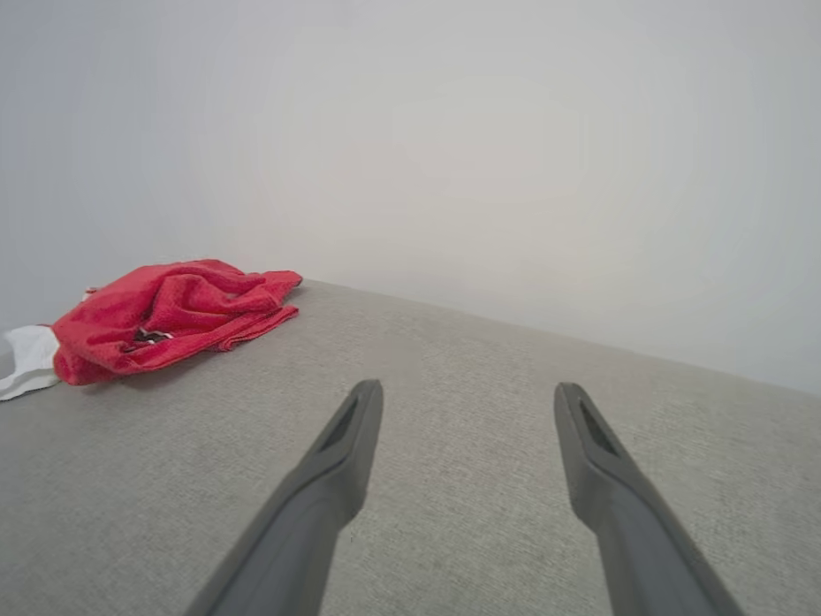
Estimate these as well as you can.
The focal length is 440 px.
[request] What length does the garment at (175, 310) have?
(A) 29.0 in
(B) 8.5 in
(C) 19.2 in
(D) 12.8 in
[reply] (B)
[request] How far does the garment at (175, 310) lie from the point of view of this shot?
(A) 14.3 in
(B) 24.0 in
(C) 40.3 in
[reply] (A)
